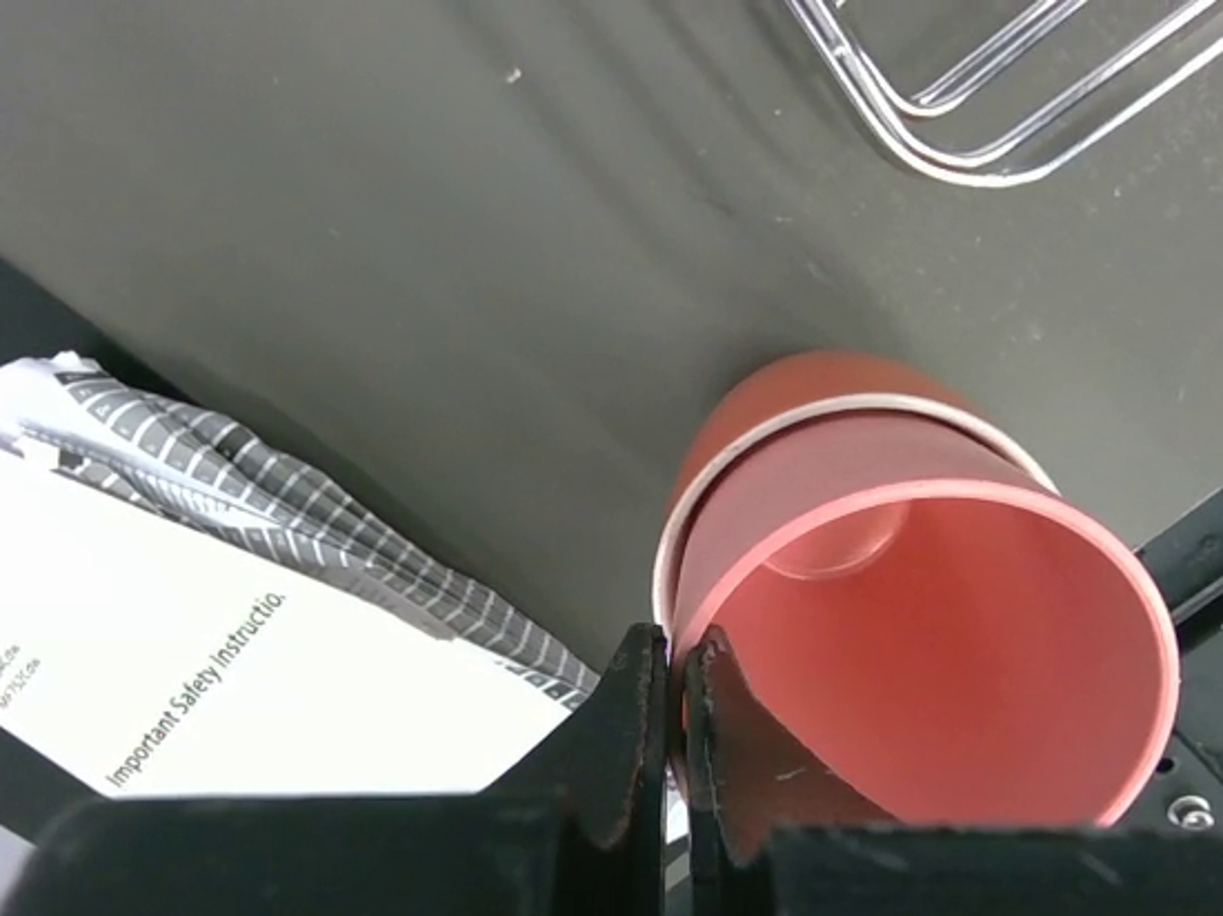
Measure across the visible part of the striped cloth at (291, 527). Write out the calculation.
Real span: about 2.9 cm
Opposite edges: (276, 561), (317, 472)
Span in the image = sqrt((317 - 276)^2 + (561 - 472)^2) = 98 px
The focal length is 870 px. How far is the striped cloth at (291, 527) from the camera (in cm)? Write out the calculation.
Depth = focal length * real span / span in the image = 870 * 2.9 / 98 = 25.7 cm
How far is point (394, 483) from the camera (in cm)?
27.8
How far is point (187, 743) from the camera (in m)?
0.318
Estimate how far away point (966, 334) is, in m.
0.246
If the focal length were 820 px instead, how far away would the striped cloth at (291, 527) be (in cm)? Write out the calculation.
Depth = focal length * real span / span in the image = 820 * 2.9 / 98 = 24.3 cm
